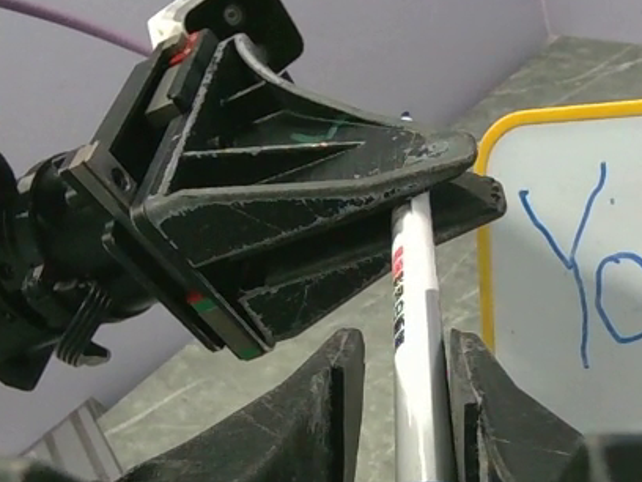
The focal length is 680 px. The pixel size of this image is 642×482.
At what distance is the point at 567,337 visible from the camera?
280mm

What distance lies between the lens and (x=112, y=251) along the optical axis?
186 millimetres

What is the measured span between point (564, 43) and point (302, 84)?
34.3cm

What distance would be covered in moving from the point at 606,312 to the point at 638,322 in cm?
1.3

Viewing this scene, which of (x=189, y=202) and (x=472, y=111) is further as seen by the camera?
(x=472, y=111)

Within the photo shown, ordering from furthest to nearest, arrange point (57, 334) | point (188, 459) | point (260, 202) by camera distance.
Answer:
point (57, 334) → point (260, 202) → point (188, 459)

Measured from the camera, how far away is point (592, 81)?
72.7 centimetres

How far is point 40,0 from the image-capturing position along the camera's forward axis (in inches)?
23.43

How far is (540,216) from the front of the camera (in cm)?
28.1

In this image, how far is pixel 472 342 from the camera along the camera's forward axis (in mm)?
132

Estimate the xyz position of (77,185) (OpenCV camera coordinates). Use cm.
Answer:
(-5.9, -1.4, 18.0)

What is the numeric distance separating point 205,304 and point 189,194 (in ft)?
0.118

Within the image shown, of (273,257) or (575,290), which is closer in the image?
(273,257)

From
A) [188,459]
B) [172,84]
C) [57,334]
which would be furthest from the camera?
[57,334]

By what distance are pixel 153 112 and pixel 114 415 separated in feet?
1.771

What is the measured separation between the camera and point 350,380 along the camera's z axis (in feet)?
0.444

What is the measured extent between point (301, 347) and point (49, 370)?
25.1 cm

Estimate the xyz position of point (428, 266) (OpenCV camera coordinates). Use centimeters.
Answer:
(2.4, 0.6, 14.8)

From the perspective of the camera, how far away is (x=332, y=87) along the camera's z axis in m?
0.747

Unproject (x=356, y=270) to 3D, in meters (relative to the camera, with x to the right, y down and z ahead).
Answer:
(0.010, 0.008, 0.185)

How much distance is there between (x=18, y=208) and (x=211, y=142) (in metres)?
0.067

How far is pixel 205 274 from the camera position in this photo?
0.188 m

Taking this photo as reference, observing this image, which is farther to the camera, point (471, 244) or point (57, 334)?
point (471, 244)
